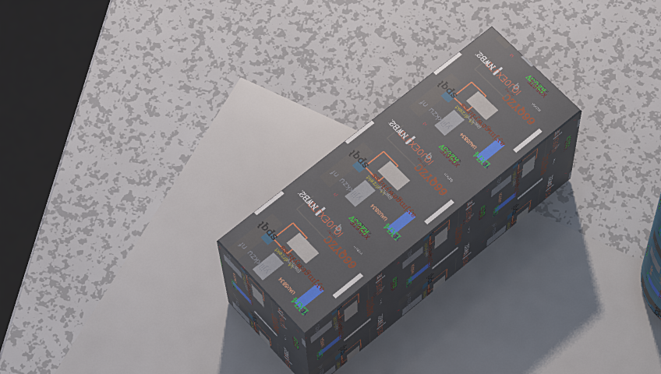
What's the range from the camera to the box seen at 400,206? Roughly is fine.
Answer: approx. 105 centimeters
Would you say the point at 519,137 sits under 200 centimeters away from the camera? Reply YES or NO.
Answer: YES
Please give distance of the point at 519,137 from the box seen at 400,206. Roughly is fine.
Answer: approx. 7 centimeters
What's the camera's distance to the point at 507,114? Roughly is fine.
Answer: approx. 107 centimeters
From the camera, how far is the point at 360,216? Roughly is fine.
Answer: approx. 105 centimeters
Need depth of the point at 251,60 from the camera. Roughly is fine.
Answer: approx. 119 centimeters
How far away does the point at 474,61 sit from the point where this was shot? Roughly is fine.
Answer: approx. 109 centimeters
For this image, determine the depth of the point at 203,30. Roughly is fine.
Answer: approx. 120 centimeters
